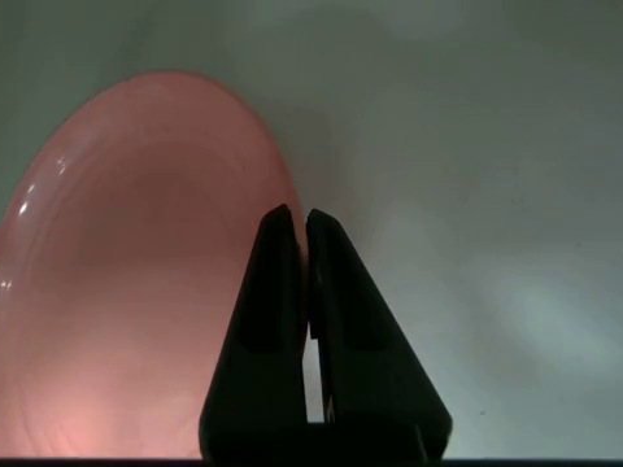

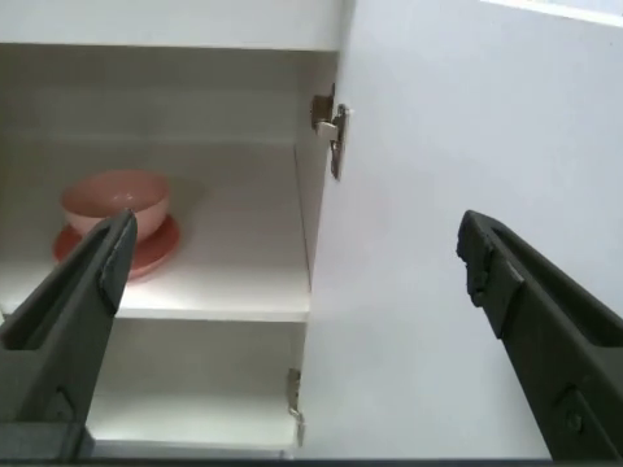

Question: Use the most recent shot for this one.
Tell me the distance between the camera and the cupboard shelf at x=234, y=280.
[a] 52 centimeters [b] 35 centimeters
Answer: a

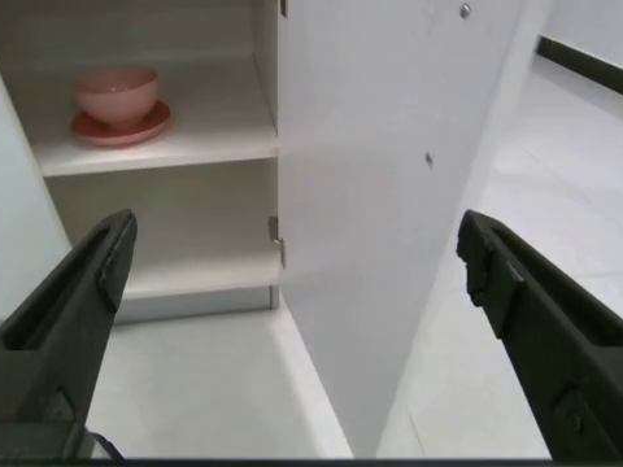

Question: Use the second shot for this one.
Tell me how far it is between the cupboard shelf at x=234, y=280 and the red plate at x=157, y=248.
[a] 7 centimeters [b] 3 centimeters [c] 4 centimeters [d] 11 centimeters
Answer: d

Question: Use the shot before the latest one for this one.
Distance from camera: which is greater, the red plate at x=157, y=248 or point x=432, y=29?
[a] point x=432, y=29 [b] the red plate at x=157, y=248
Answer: b

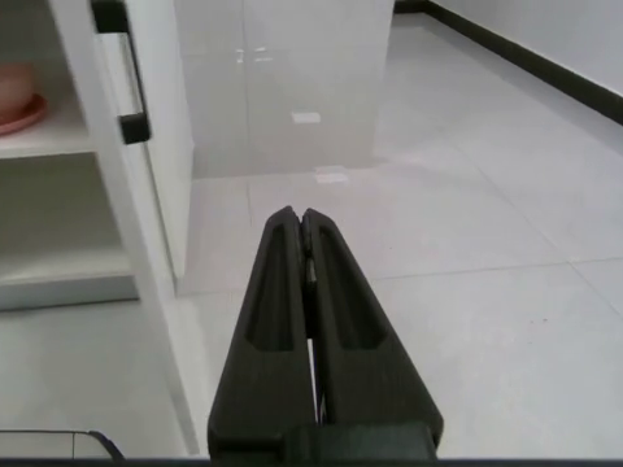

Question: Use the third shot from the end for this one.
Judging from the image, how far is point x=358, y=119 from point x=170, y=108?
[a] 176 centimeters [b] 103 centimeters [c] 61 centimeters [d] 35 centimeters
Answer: c

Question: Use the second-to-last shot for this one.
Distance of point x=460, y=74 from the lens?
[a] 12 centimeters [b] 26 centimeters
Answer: b

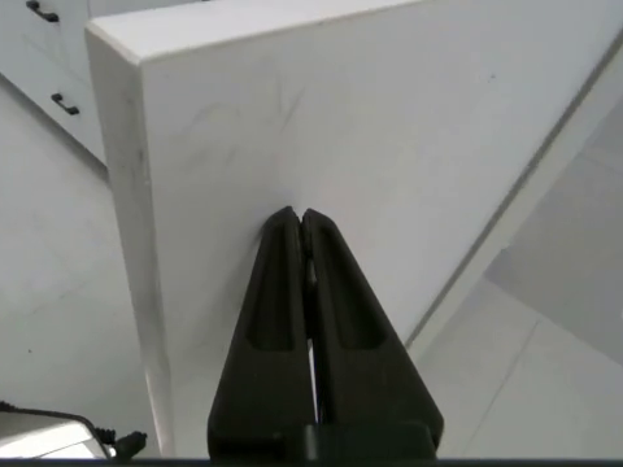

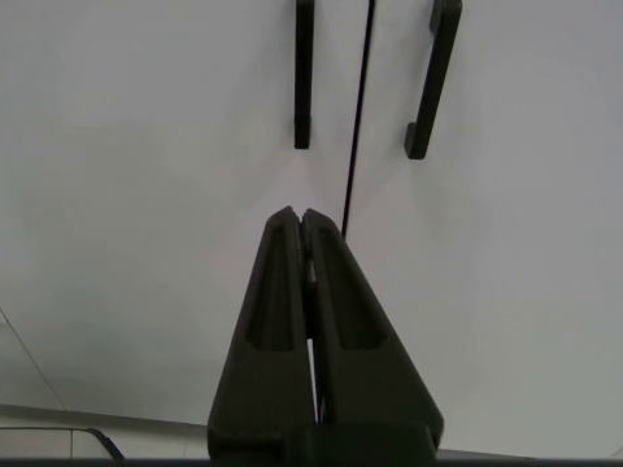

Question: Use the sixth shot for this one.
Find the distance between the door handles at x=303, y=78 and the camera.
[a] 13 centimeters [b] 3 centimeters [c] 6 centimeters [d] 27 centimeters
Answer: d

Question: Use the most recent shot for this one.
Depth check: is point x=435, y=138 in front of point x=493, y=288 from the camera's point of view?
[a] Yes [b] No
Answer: a

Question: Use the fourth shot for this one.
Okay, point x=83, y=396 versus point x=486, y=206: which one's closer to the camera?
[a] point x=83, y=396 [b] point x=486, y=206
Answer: a

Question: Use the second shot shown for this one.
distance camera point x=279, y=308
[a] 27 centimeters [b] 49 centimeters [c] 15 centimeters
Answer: b

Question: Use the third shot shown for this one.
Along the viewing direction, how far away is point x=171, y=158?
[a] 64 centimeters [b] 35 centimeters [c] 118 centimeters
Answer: a

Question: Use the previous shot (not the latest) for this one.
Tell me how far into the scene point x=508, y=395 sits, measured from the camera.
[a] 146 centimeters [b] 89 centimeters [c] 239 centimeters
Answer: b

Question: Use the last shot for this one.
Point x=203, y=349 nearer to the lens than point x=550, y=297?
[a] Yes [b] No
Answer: b

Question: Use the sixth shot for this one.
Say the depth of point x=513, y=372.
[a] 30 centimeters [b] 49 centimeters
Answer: b

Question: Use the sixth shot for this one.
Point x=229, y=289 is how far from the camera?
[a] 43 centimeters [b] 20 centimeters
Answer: a

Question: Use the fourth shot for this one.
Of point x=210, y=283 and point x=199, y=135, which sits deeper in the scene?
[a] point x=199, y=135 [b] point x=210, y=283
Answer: a

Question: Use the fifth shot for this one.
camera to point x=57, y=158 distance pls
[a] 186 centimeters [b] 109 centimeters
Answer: b

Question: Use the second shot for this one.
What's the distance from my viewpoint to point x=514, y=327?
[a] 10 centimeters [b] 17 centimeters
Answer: a

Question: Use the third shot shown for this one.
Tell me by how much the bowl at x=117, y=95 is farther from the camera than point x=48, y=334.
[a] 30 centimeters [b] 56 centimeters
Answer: b

